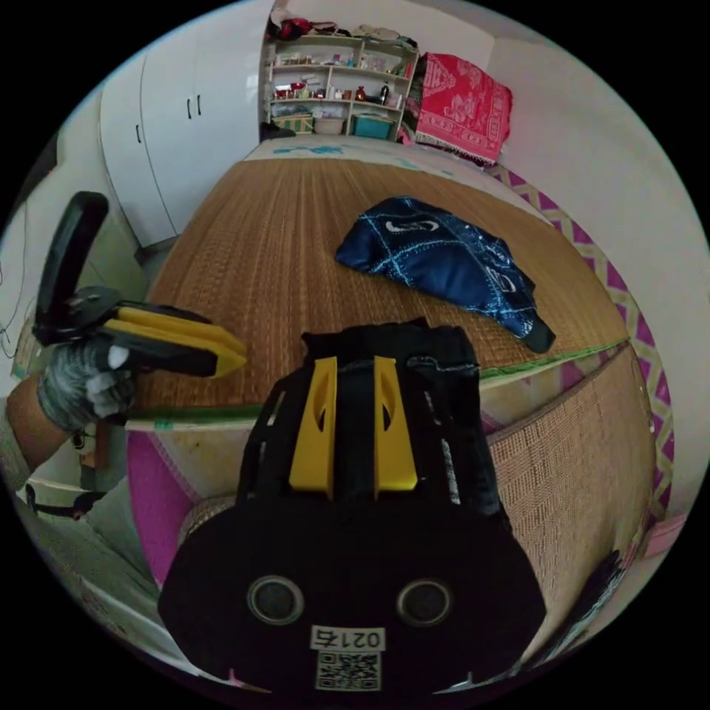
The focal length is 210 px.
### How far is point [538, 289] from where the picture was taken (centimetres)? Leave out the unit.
43.0

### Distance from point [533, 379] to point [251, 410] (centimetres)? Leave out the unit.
43.7

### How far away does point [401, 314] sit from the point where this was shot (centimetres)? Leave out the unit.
27.3

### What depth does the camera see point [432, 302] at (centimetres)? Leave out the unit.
29.3

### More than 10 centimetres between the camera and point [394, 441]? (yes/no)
No

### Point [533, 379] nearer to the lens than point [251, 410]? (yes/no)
No

